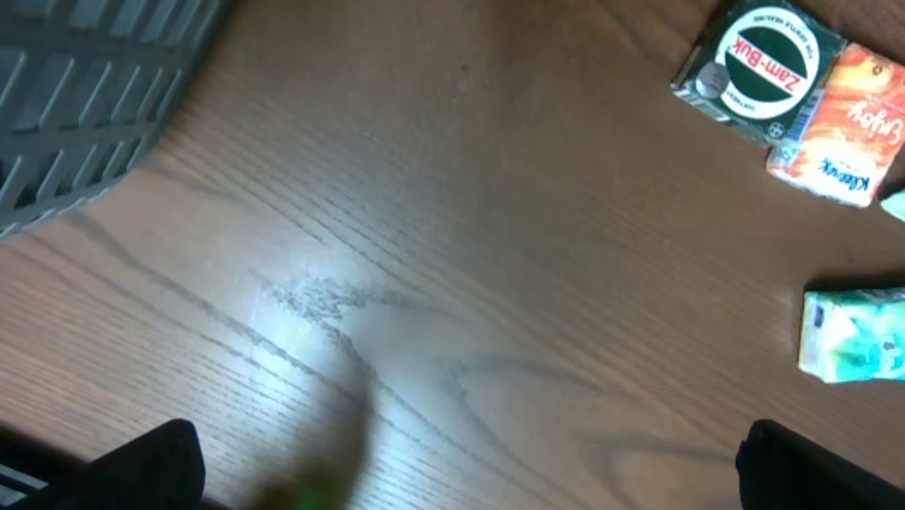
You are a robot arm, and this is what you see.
Operator: If the image were cropped to keep only x < width / 2, would the snack bag @ 832,160 be cut out?
Robot: yes
Operator: To move the dark green Zam-Buk box @ 753,74 closer to the middle of the picture, which way would it have to go, left or right?
Robot: left
